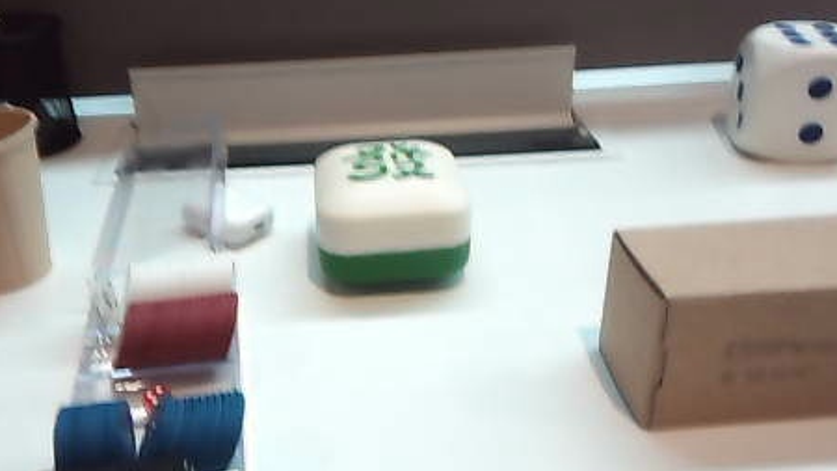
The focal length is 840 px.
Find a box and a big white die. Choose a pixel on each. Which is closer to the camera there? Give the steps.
Box: pixel (752, 319), depth ≈ 34.2 cm
Big white die: pixel (810, 77), depth ≈ 56.4 cm
Depths: 34.2 < 56.4
Closer to the camera: box
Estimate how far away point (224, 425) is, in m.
0.327
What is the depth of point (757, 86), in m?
0.585
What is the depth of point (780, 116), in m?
0.582
